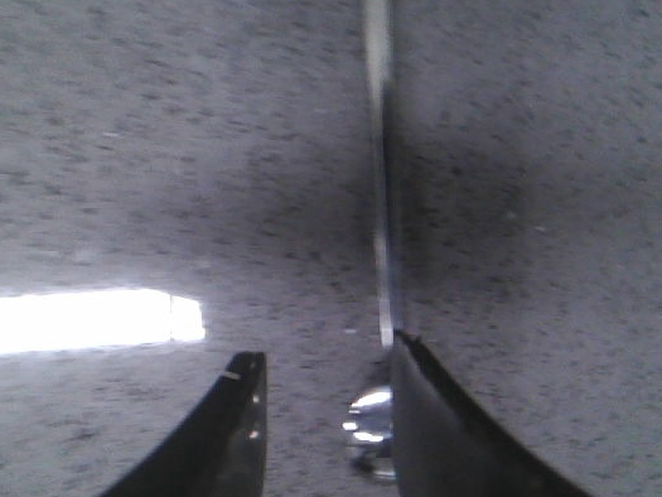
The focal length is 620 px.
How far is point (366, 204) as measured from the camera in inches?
8.78

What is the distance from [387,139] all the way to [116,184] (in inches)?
3.75

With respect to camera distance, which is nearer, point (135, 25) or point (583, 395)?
point (135, 25)

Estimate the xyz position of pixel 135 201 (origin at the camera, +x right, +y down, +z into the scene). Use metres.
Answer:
(-0.067, -0.016, 0.211)

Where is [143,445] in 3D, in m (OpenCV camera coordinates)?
(-0.066, 0.069, 0.222)

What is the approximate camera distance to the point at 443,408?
0.090m

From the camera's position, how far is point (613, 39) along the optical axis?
0.229 metres

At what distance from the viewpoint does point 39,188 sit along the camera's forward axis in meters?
0.206

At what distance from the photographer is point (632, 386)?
0.247 meters

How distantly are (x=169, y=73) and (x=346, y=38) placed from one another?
0.062 metres

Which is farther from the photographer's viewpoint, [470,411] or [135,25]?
[135,25]

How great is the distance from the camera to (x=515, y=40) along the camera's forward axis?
22.4 cm

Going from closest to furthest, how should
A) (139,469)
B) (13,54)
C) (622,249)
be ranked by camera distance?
(139,469) → (13,54) → (622,249)

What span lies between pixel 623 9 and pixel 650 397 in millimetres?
148

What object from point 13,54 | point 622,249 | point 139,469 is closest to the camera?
point 139,469

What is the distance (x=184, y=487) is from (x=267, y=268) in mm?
150

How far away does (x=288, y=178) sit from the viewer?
0.714 ft

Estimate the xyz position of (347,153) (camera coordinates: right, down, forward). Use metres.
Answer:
(0.006, -0.034, 0.220)

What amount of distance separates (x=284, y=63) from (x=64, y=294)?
0.357 ft

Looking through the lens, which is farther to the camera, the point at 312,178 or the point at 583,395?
the point at 583,395

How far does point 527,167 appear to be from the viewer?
23.0 cm

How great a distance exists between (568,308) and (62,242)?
185mm

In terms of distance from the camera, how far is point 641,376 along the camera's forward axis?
0.247 metres
